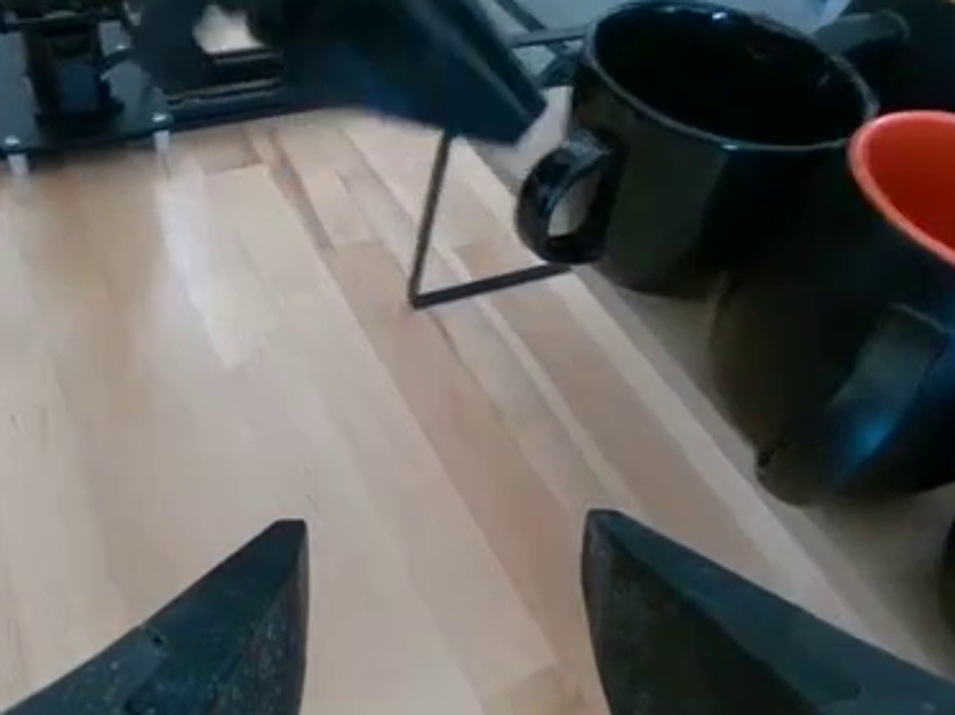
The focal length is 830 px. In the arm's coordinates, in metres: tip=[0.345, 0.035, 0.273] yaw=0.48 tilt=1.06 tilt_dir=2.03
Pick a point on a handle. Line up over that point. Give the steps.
Handle: at (810, 463)
Spot straight below the gripper: below the image
Gap right in the image ≈ 0.135 m
Gap up in the image ≈ 0.102 m
Image right, in the arm's axes = (cos(yaw), sin(yaw)) = (cos(0.48), sin(0.48)) = (0.887, 0.462)
Image up, in the arm's axes = (-sin(yaw), cos(yaw)) = (-0.462, 0.887)
Move = gap right · image right + gap up · image up = 0.135 · (0.887, 0.462) + 0.102 · (-0.462, 0.887) = (0.073, 0.153) m
New position = tip + move = (0.345, 0.035) + (0.073, 0.153) = (0.418, 0.188) m
Distance to move = √(0.073² + 0.153²) = 0.170 m
Lined up to begin with (within 0.02 m)? 0.170 ≥ 0.02, so no
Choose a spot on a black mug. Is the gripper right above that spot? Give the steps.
Black mug: at (713, 103)
Spot straight below the gripper: below the image
Gap right in the image ≈ 0.139 m
Gap up in the image ≈ 0.273 m
Image right, in the arm's axes = (cos(yaw), sin(yaw)) = (cos(0.48), sin(0.48)) = (0.887, 0.462)
Image up, in the arm's axes = (-sin(yaw), cos(yaw)) = (-0.462, 0.887)
Move = gap right · image right + gap up · image up = 0.139 · (0.887, 0.462) + 0.273 · (-0.462, 0.887) = (-0.003, 0.306) m
New position = tip + move = (0.345, 0.035) + (-0.003, 0.306) = (0.342, 0.341) m
Distance to move = √((-0.003)² + 0.306²) = 0.306 m
Lined up (within 0.02 m)? 0.306 ≥ 0.02, so no
